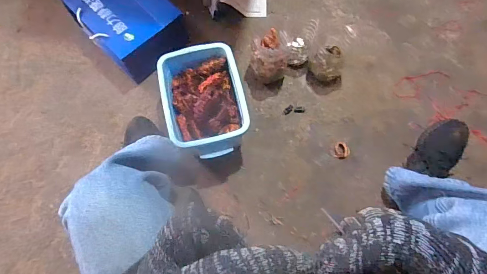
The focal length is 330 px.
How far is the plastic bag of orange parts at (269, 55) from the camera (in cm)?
94.0
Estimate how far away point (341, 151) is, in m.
0.909
